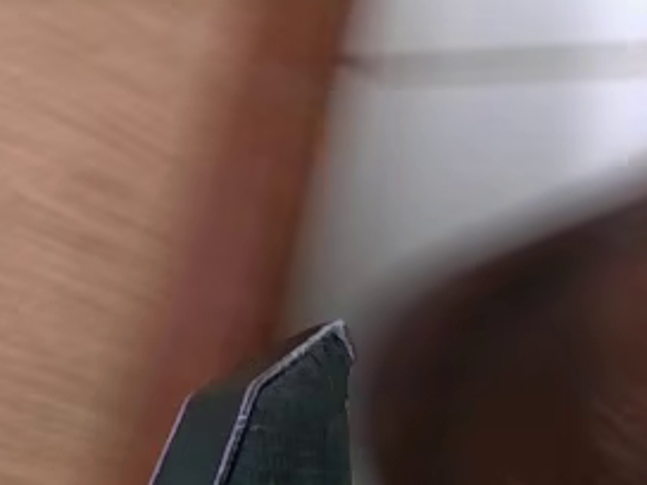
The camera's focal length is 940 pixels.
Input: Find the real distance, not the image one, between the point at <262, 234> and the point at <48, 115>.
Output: 4.8 centimeters
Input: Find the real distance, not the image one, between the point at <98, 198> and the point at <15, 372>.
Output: 3.2 centimeters
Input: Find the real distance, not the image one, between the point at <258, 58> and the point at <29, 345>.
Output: 6.2 centimeters
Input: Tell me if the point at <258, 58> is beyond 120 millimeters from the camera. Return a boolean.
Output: true
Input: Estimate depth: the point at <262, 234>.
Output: 15.6 centimeters
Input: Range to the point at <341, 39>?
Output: 17.9 centimeters
